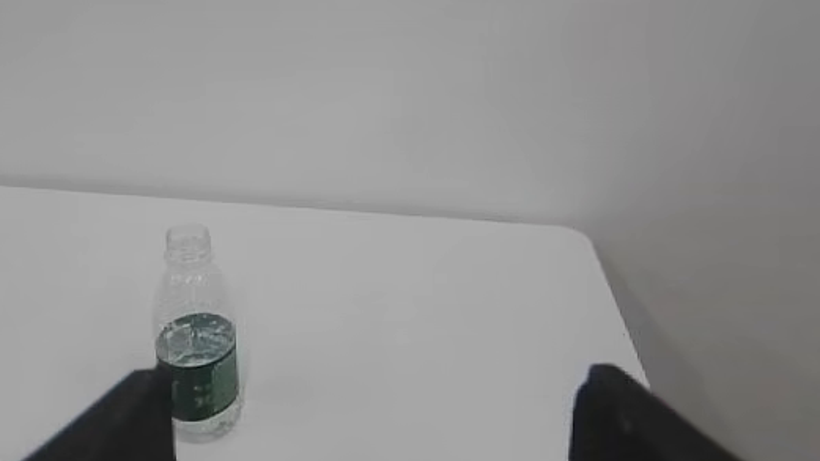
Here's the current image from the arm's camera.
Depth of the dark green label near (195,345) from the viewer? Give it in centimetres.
about 53.9 cm
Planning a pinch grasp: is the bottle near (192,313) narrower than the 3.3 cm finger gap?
nope
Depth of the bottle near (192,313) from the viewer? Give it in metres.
about 0.537 m
